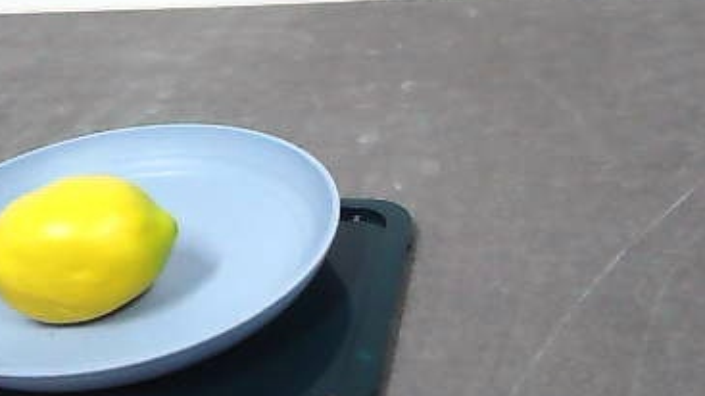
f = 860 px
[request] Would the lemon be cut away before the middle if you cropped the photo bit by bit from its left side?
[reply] yes
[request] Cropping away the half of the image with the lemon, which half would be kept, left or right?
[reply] right
